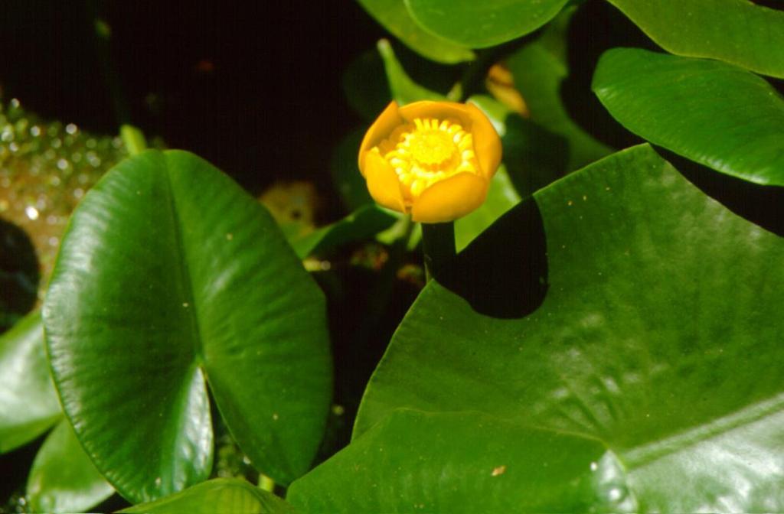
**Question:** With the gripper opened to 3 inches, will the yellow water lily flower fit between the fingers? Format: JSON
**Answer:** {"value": true}

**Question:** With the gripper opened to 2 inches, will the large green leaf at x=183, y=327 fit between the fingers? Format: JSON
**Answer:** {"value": false}

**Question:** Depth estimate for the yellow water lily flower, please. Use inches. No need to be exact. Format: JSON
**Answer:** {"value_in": 16}

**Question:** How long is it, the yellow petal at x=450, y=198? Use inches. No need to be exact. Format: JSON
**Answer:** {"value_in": 1}

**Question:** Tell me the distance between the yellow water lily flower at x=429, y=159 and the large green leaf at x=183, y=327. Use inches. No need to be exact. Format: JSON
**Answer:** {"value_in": 4}

